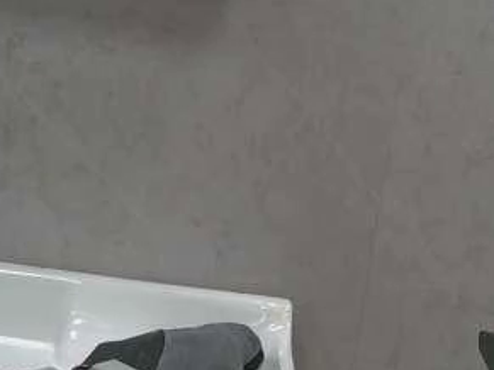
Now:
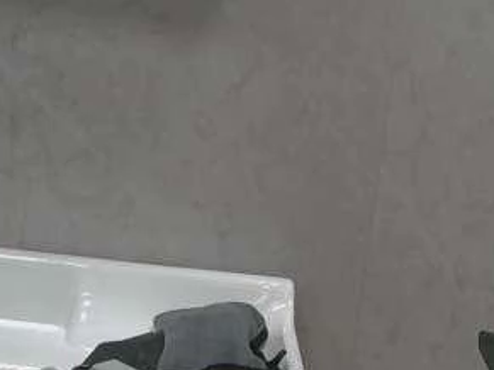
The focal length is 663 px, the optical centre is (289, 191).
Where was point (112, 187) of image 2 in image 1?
[107, 201]
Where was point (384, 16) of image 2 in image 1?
[390, 31]
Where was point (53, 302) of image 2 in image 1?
[44, 319]
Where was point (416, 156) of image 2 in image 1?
[421, 176]
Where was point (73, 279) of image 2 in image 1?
[65, 295]
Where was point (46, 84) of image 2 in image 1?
[42, 93]
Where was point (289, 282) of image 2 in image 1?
[287, 303]
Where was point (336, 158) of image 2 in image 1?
[339, 176]
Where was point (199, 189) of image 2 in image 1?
[196, 204]
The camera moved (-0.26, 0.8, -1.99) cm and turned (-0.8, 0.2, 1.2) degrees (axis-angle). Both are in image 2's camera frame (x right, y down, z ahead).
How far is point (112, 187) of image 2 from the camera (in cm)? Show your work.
In image 1: (107, 201)
Lens distortion: small
Without the rotation = (107, 201) rotated by (0.8, -0.2, -1.2) degrees = (105, 196)
Shift in y = 196 - 187 = 9 px, too small to triangulate
Depth by eye: about 68.0 cm
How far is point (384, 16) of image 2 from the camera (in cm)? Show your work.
In image 1: (390, 31)
Lens distortion: small
Without the rotation = (390, 31) rotated by (0.8, -0.2, -1.2) degrees = (385, 19)
Shift in y = 19 - 16 = 3 px, too small to triangulate
Depth by eye: about 68.1 cm
